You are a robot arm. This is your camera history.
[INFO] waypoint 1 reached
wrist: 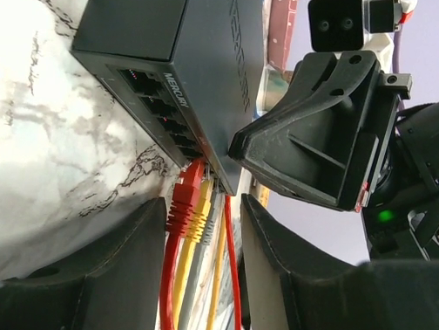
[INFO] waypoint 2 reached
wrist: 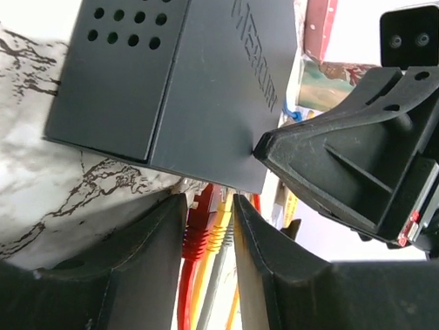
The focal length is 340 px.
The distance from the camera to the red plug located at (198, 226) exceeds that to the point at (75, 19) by 7.4 cm.
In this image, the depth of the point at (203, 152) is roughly 9.2 cm.
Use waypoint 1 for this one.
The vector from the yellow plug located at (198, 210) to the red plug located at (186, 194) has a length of 1.0 cm.
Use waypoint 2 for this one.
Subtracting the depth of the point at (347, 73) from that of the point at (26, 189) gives -42.9 cm.
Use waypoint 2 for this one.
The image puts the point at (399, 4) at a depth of 66.8 cm.
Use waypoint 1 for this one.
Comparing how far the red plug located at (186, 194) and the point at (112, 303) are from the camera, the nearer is the point at (112, 303).
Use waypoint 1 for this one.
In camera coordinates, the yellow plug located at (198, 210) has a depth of 14.8 cm.
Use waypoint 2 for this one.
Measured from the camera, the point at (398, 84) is 19.7 cm away.
